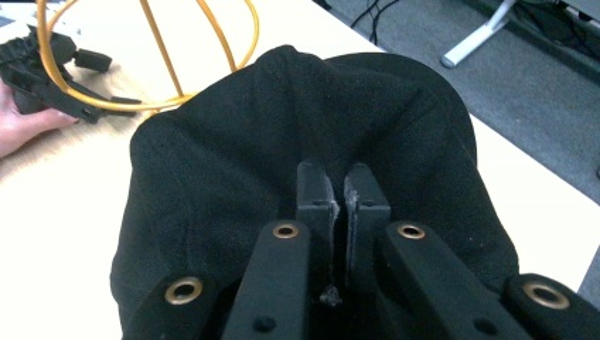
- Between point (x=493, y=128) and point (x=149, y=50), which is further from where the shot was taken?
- point (x=493, y=128)
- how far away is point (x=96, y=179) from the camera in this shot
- 367 millimetres
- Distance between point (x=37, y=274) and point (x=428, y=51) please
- 1562 millimetres
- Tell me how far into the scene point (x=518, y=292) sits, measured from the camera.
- 57 millimetres
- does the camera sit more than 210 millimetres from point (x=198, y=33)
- yes
